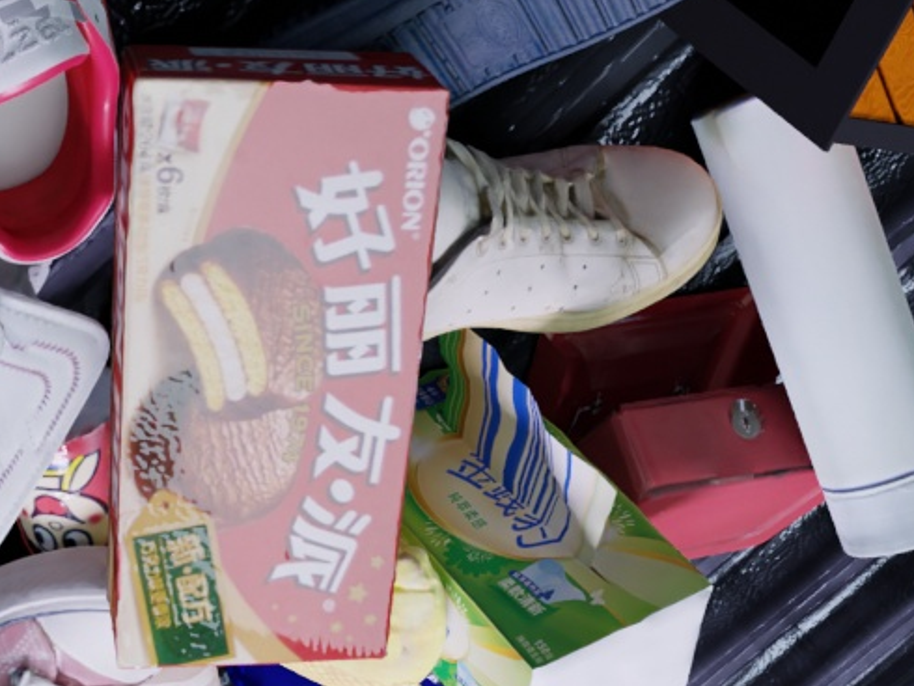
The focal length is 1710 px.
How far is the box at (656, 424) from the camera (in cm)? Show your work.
Endpoints: (631, 316), (718, 556)
Actual size ≈ 13.6 cm
Apparent size = sqrt((718 - 631)^2 + (556 - 316)^2) = 255 px
Depth = focal length * actual size / apparent size = 1710 * 13.6 / 255 = 91.2 cm
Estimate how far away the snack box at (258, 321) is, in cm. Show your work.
Endpoints: (289, 49), (258, 664)
Actual size ≈ 23.7 cm
Apparent size = sqrt((289 - 258)^2 + (664 - 49)^2) = 616 px
Depth = focal length * actual size / apparent size = 1710 * 23.7 / 616 = 65.8 cm
